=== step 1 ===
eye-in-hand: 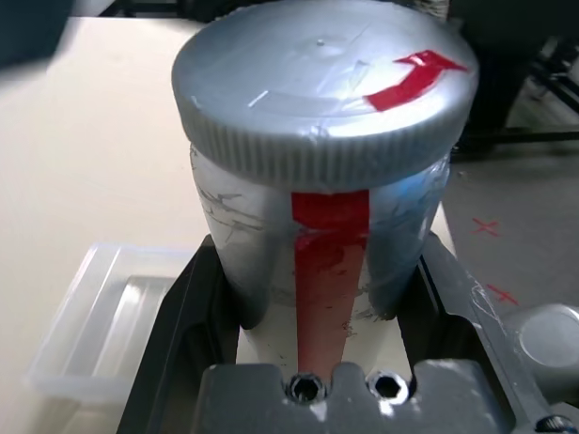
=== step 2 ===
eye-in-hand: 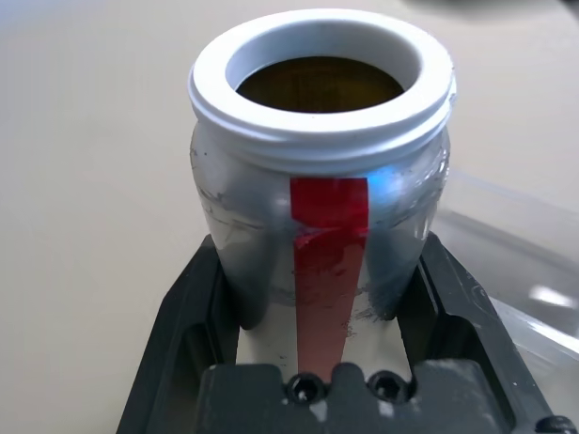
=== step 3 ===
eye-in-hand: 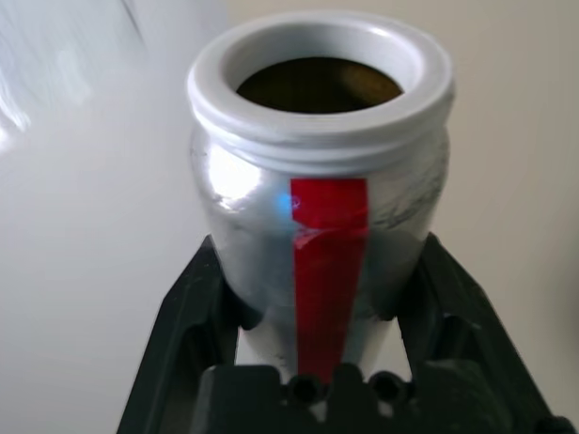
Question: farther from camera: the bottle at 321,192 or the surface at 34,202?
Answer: the surface at 34,202

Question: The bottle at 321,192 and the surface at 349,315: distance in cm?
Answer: 3.5 centimeters

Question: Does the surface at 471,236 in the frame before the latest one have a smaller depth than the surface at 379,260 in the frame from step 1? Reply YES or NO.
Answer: NO

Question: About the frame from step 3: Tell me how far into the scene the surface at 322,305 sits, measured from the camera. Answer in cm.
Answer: 7.9 centimeters

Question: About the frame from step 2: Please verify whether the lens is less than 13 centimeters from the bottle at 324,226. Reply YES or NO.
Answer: YES

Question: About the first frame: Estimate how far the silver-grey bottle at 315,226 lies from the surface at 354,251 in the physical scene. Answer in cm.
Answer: 1.0 centimeters

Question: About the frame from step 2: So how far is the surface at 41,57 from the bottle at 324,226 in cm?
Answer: 62.5 centimeters

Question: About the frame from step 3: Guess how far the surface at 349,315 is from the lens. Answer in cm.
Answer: 8.3 centimeters

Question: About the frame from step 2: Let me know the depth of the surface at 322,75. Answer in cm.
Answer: 8.4 centimeters

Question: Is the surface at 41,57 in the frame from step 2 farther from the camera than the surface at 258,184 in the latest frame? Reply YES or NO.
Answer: YES

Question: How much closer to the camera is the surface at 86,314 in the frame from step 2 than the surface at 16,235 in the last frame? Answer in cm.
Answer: 11.0 centimeters

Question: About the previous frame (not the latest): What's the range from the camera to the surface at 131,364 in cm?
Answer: 20.7 centimeters

